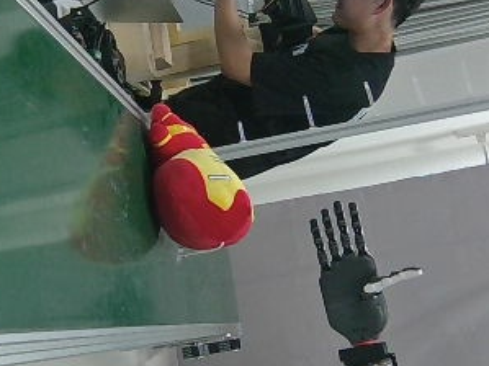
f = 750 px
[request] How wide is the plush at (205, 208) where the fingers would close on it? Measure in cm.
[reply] Maybe 10.0 centimetres.
